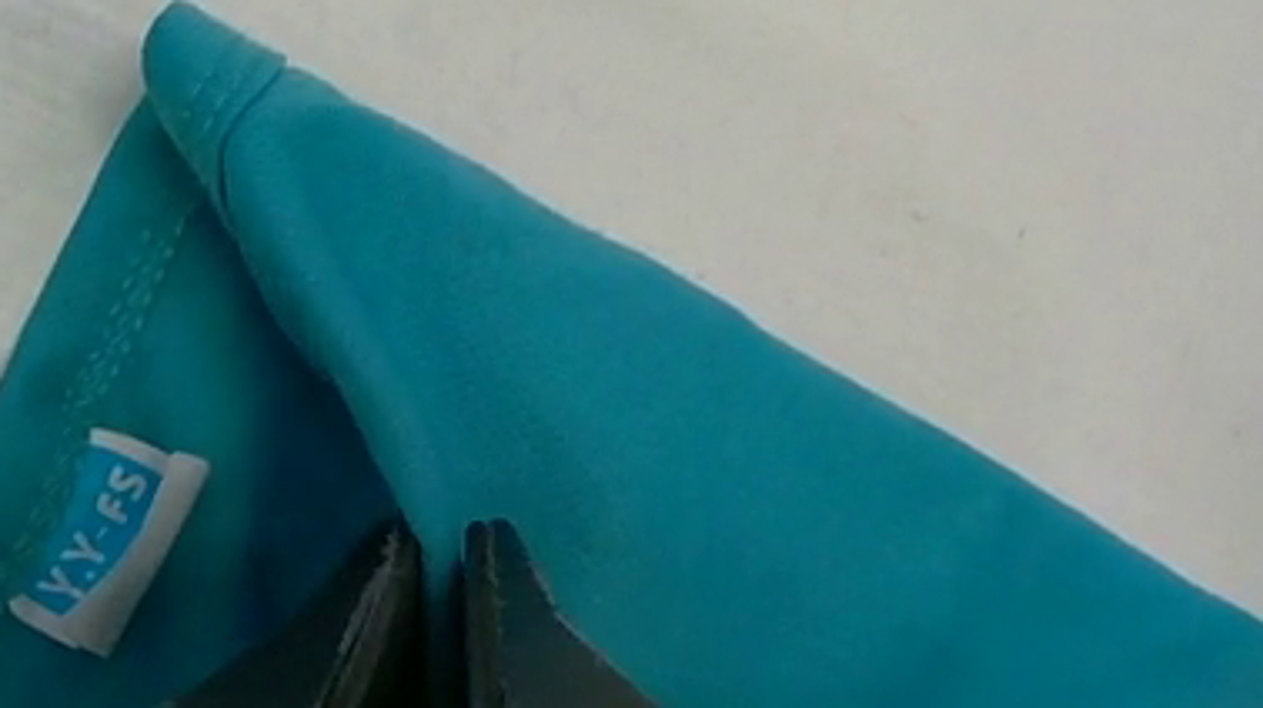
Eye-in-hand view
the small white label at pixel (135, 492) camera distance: 16.3 cm
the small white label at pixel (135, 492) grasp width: 1.3 cm
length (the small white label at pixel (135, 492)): 2.5 cm
